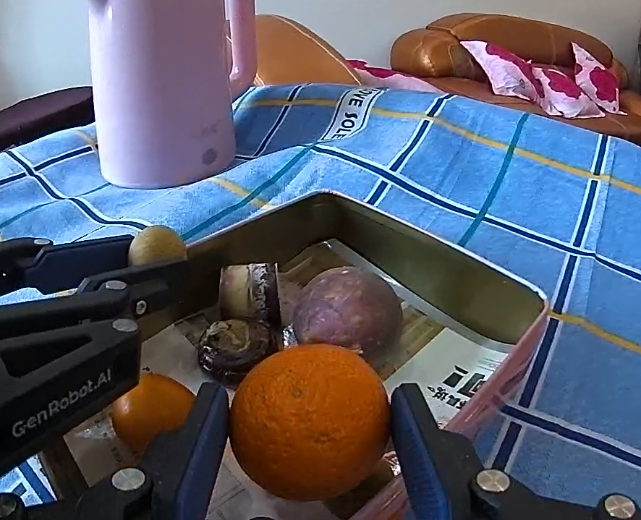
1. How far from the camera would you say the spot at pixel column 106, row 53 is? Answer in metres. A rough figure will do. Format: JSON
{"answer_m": 0.32}
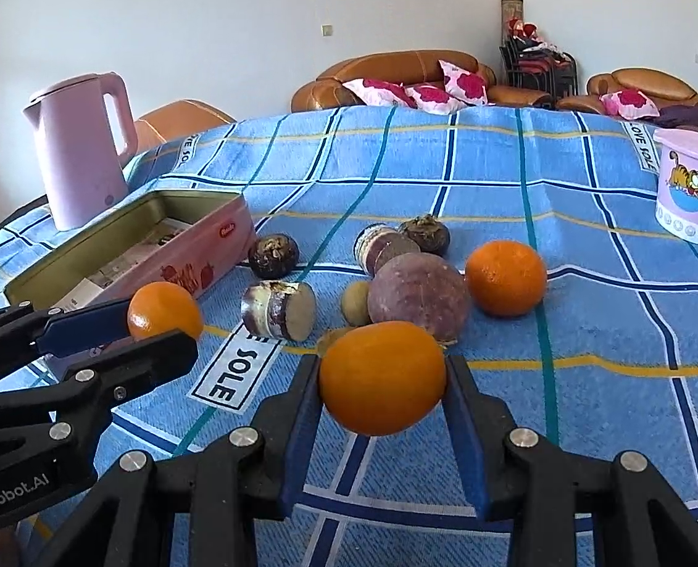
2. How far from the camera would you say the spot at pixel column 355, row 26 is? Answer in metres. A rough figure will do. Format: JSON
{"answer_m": 2.47}
